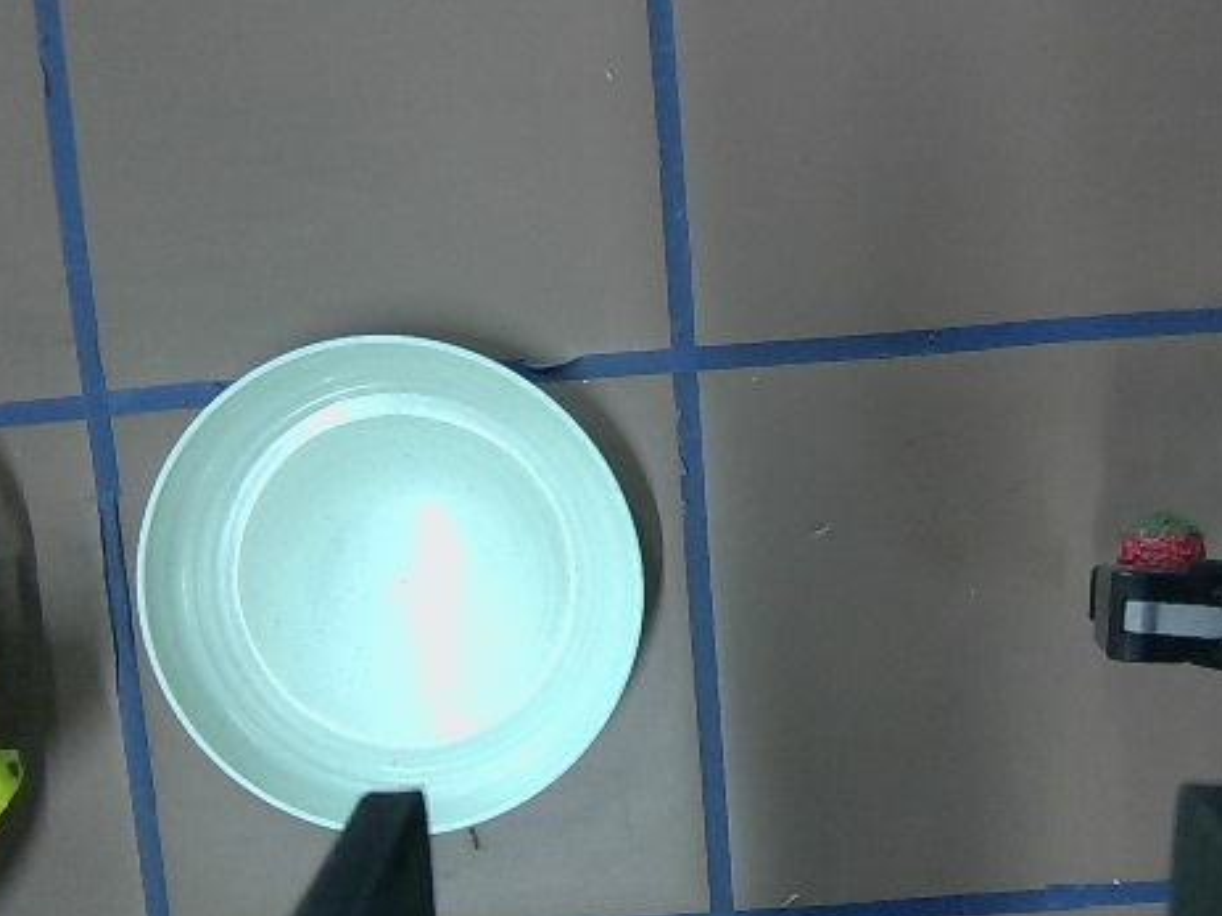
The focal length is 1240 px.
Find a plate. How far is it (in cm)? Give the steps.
Position in the image: (391, 560)
Opposite edges: (137, 569), (643, 594)
Size in pixels = √((643 − 137)² + (594 − 569)²) = 507 px
Physical size ≈ 19.7 cm
Distance from the camera = focal length × physical size ÷ size in pixels = 1240 × 19.7 ÷ 507 = 48.2 cm
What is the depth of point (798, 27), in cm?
48.0
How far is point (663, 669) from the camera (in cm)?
50.8
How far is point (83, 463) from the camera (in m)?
0.500
